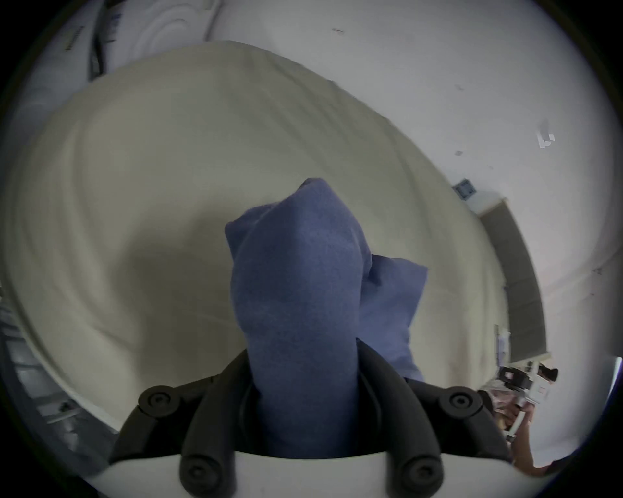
(1) What distance separates point 329,133 from the camera? In cm, please.
Solution: 30.2
(2) What distance separates point 210,325 from the camera? In cm, please.
Solution: 11.6
(3) What distance separates point 151,287 from the camera? In cm, please.
Solution: 10.1
(4) What distance separates point 432,116 from the camera? In cm, please.
Solution: 69.5
(5) What distance separates point 374,211 from the camera? In cm, please.
Solution: 26.1
(6) What distance separates point 335,152 from the camera? In cm, please.
Solution: 27.9
(7) How far is point 372,219 from me, looking through this camera? In cm, please.
Solution: 25.1
(8) Between point 151,287 and point 210,325, what's the distance? In cm, please.
Solution: 5.4
